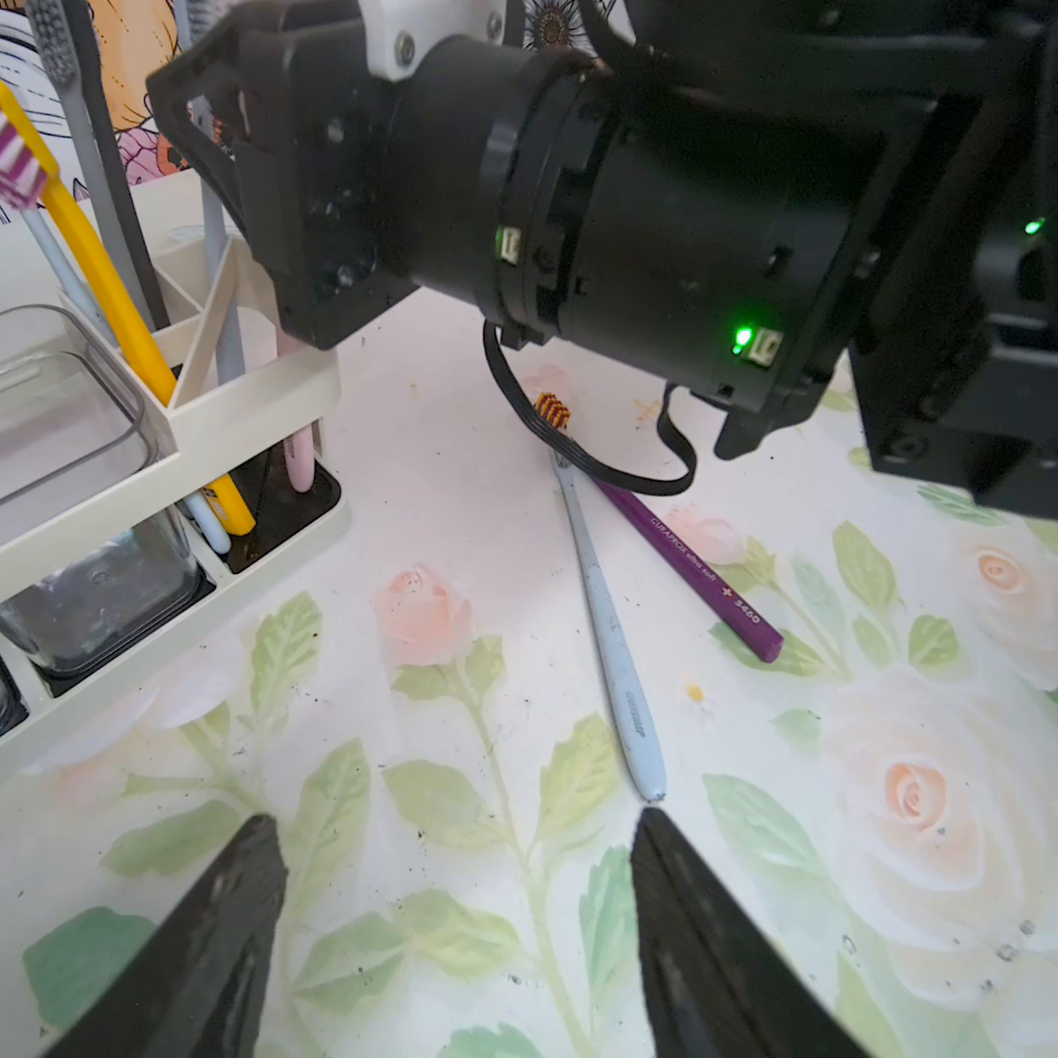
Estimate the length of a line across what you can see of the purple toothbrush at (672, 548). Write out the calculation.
Actual span ≈ 11.7 cm
Opposite edges: (608, 484), (778, 654)
Span in the image = √((778 − 608)² + (654 − 484)²) = 240 px
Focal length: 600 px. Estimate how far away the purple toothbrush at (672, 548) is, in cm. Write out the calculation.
Depth = focal length × actual span ÷ span in the image = 600 × 11.7 ÷ 240 = 29.2 cm
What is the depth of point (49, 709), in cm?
22.6
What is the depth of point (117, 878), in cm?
21.1
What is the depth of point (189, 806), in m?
0.23
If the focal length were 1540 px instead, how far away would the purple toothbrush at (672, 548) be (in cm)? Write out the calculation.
Depth = focal length × actual span ÷ span in the image = 1540 × 11.7 ÷ 240 = 75.1 cm
